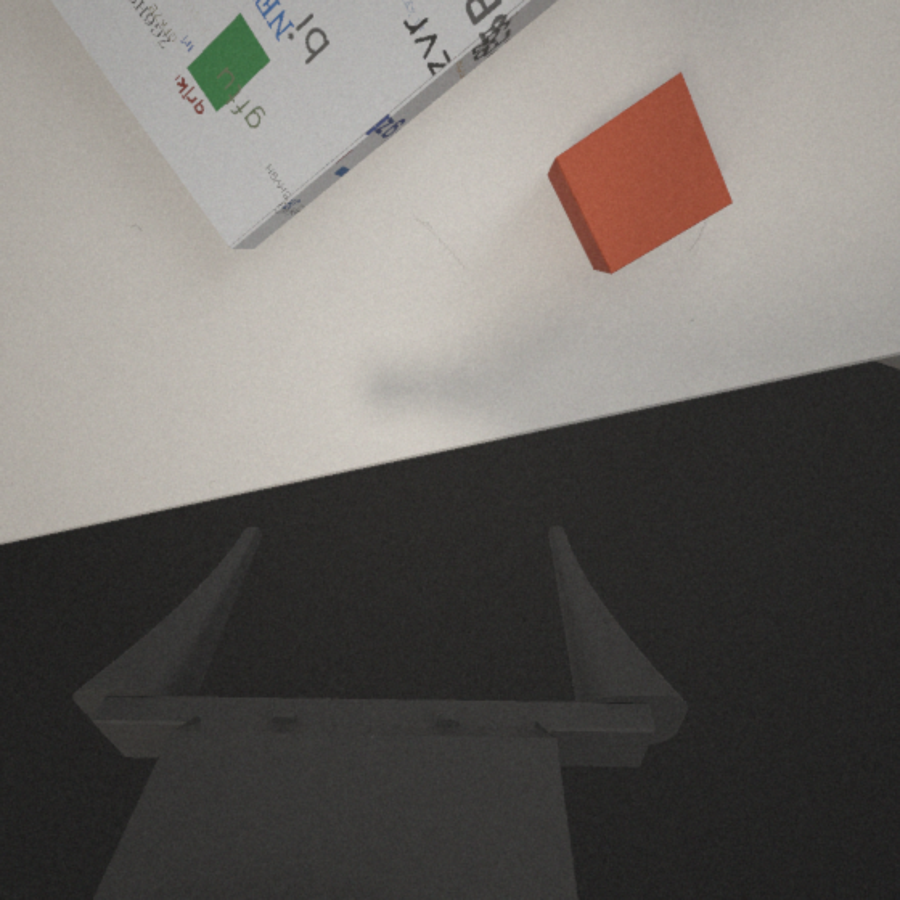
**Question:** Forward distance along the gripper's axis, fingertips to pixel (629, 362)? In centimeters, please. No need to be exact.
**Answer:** 8 cm or so.

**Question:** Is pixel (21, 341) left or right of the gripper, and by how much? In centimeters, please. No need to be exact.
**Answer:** Just about 19 cm to the left.

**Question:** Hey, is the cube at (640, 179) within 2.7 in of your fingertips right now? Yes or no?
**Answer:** No.

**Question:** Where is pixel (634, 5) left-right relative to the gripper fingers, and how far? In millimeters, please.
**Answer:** 73 mm to the right, more or less.

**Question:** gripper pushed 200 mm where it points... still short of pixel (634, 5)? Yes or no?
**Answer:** No.

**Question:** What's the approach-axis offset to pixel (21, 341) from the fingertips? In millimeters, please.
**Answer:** 101 mm ahead.

